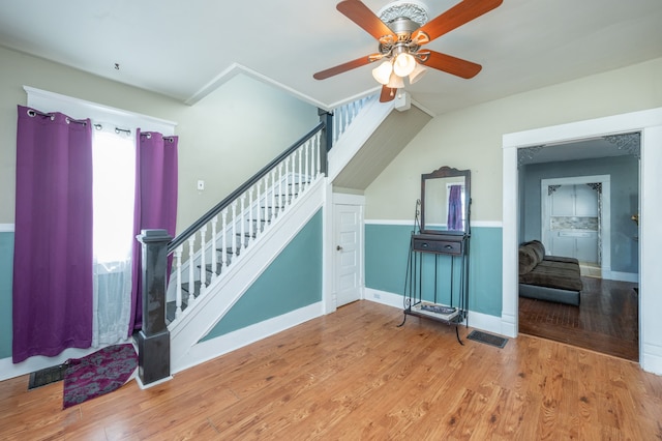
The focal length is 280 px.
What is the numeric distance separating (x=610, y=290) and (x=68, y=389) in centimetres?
760

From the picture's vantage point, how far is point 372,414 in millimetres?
1906

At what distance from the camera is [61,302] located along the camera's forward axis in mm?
2455

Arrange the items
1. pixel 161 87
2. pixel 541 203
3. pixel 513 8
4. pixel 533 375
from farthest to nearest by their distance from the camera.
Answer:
pixel 541 203, pixel 161 87, pixel 533 375, pixel 513 8

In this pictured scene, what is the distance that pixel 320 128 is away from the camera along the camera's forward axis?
375cm

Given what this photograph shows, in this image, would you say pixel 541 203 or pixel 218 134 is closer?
pixel 218 134

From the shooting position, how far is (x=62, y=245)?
2.44 metres

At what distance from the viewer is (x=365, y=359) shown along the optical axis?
263cm

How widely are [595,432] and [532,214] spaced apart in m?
6.47

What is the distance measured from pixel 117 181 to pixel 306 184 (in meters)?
2.00

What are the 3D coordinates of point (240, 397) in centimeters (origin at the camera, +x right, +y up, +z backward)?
(-68, -133, -210)

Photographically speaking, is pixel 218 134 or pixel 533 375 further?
pixel 218 134

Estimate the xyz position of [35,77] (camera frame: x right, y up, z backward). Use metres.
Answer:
(-2.58, 1.25, -2.42)

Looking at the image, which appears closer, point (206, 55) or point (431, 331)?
point (206, 55)

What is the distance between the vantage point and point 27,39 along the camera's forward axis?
85.9 inches

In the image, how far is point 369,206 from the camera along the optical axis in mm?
4488

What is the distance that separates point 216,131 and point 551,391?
4324 mm

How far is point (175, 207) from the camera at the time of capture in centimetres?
314

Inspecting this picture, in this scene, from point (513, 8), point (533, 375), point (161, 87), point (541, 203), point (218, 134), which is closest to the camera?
point (513, 8)

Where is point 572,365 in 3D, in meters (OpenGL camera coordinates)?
(2.17, -1.31, -2.50)

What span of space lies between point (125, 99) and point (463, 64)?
3.19 metres

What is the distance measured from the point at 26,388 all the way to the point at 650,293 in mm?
5228

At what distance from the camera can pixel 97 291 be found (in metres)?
2.67
